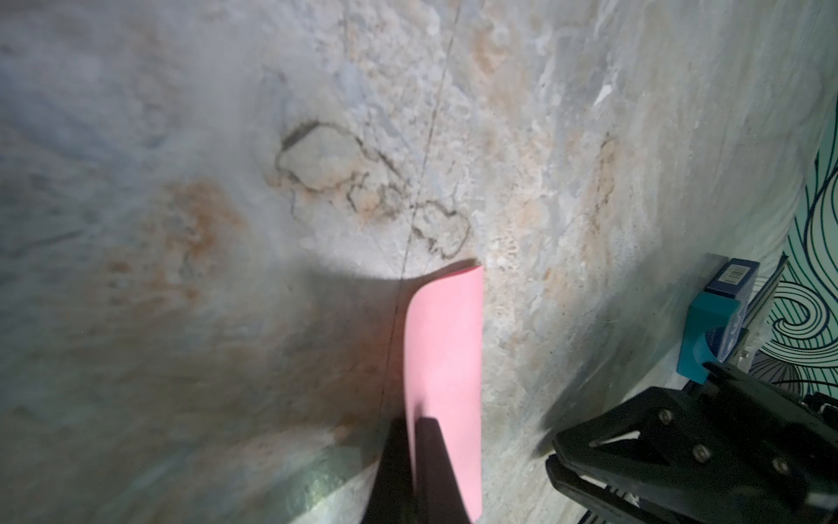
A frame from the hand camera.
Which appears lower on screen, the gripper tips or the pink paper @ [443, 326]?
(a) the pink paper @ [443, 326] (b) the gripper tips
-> (b) the gripper tips
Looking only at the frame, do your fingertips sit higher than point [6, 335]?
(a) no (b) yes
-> (a) no
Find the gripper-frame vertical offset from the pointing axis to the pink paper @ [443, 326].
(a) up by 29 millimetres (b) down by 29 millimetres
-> (a) up by 29 millimetres
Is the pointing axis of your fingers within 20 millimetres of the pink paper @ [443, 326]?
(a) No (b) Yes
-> (a) No
